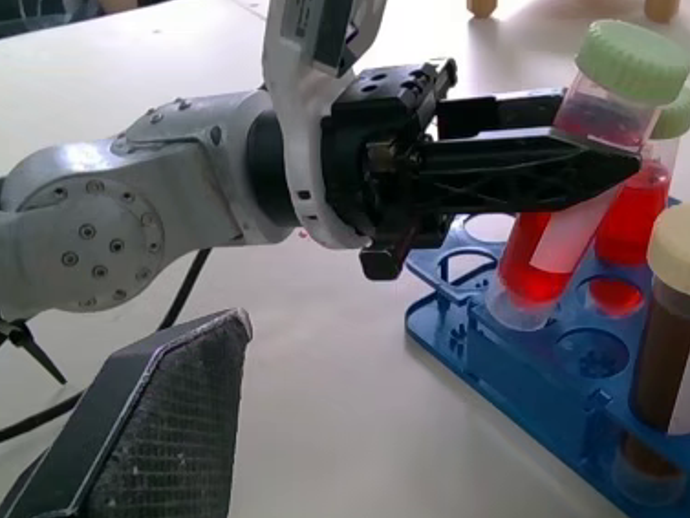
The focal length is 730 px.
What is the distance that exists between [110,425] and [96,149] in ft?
0.702

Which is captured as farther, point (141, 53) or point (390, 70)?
point (141, 53)

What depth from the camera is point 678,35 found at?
2.048ft

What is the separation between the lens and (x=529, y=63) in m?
0.590

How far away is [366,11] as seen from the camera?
23.7 cm

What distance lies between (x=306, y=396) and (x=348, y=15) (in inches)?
6.21

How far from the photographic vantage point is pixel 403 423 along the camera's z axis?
294 millimetres

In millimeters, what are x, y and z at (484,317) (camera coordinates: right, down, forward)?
(55, 23, 279)

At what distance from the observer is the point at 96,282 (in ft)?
0.853

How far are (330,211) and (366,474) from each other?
10.1 centimetres

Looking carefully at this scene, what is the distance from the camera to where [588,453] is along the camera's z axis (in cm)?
25.7

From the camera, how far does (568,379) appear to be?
24.8cm

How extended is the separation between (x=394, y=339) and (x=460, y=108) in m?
0.112

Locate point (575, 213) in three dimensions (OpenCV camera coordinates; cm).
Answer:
(8.0, -1.6, 24.5)

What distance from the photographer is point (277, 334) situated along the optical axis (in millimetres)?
340

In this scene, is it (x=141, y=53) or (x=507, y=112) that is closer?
(x=507, y=112)

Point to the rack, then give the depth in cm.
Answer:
[582,396], 24.1 cm

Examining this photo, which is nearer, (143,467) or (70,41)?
(143,467)
